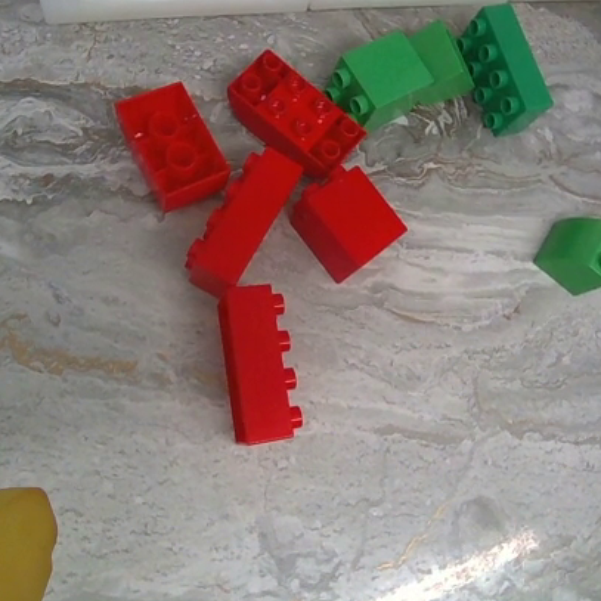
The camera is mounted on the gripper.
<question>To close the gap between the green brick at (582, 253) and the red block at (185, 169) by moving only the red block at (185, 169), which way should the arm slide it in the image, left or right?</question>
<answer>right</answer>
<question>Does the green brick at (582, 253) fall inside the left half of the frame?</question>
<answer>no</answer>
